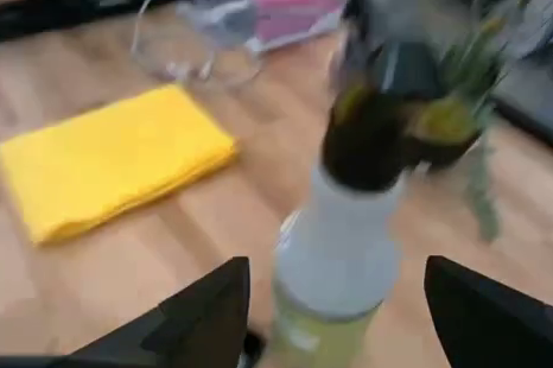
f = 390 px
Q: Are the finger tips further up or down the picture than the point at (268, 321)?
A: Up.
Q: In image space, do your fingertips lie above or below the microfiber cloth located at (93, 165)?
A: Below.
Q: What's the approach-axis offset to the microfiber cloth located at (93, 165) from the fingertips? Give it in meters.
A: 0.272 meters.
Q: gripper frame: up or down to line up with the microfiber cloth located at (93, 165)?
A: Down.
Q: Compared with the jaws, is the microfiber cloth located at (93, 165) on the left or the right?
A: Left.
